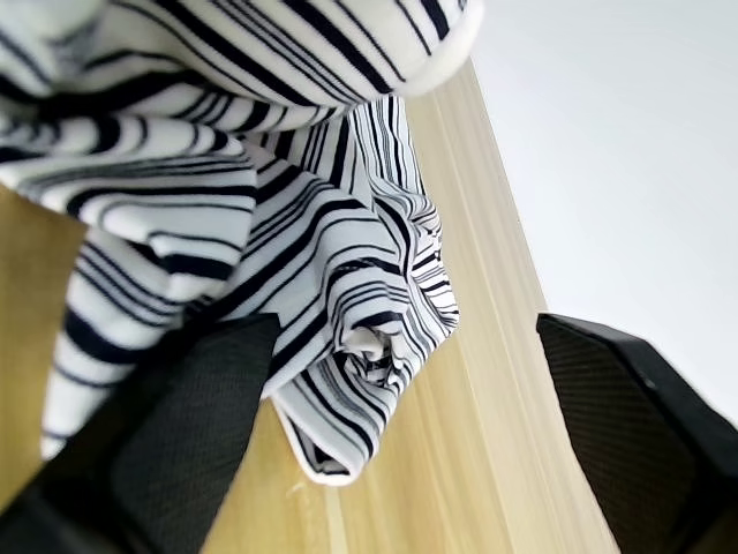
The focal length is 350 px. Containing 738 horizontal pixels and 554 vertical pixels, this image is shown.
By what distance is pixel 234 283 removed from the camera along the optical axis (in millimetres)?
96

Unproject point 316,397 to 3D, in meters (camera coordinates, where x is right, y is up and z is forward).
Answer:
(-0.021, -0.033, 0.114)

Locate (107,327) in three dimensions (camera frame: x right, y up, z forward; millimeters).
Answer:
(-55, -6, 71)

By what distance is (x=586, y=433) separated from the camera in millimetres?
74

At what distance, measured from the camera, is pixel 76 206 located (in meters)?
0.076

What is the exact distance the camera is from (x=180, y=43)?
74 millimetres

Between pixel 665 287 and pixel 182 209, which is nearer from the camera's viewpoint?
pixel 182 209

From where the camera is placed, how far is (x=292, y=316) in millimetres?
107

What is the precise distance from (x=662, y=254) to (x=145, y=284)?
64.8 centimetres

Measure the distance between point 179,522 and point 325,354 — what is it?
0.189 feet

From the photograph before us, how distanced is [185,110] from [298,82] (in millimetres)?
27

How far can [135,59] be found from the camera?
0.072 m

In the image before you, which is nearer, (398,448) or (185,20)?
(185,20)

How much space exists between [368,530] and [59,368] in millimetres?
131

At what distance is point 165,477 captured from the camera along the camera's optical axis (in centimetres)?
6.3

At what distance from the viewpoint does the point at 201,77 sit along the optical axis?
8.0 centimetres

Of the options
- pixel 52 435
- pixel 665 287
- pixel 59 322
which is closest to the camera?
pixel 52 435

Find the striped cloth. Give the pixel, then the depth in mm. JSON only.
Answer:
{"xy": [231, 231], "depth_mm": 87}
